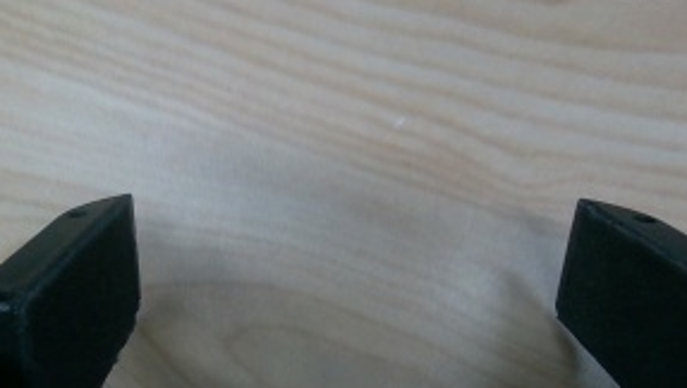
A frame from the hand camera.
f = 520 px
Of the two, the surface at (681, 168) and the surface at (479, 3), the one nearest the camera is the surface at (681, 168).
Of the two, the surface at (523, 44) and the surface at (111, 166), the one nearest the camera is the surface at (111, 166).
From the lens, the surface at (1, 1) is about 0.140 m away.
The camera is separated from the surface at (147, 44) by 0.135 m.
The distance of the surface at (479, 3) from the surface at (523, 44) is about 0.018 m.
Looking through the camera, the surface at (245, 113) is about 0.126 m away.
